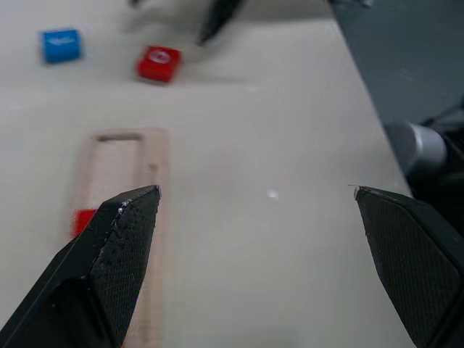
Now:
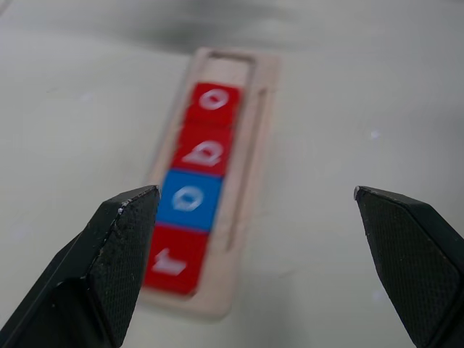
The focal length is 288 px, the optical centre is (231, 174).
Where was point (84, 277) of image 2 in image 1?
on the gripper
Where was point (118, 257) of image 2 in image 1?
on the gripper
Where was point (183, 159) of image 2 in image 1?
hidden
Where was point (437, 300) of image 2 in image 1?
on the gripper
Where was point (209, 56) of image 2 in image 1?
[101, 132]
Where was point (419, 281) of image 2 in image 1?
on the gripper
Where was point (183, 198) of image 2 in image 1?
hidden
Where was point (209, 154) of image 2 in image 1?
hidden
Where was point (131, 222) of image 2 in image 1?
on the gripper
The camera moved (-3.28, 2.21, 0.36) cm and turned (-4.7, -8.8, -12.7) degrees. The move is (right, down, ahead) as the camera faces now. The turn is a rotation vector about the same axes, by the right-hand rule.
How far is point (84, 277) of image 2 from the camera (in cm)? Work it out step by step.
Same point in image 1: it moves with the camera, so can't triangulate
Depth by eye ≈ 5.6 cm
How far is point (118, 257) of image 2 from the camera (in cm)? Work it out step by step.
Same point in image 1: it moves with the camera, so can't triangulate
Depth by eye ≈ 6.8 cm
